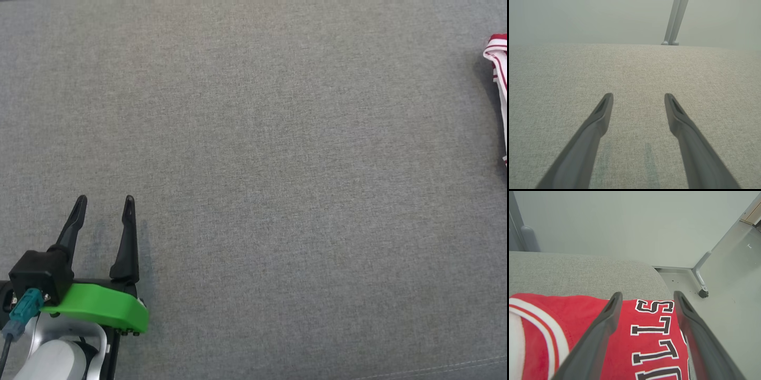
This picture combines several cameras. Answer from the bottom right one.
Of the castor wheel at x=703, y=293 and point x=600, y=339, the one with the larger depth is the castor wheel at x=703, y=293.
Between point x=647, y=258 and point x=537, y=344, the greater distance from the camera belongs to point x=647, y=258.
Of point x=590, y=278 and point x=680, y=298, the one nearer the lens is point x=680, y=298.
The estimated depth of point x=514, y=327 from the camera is 5.6 inches.
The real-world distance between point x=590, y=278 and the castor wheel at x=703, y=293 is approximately 34.1 inches.
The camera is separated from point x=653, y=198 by 20.2 inches.
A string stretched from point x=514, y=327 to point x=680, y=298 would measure 6.9 inches.
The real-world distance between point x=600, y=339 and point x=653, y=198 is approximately 23.4 inches.
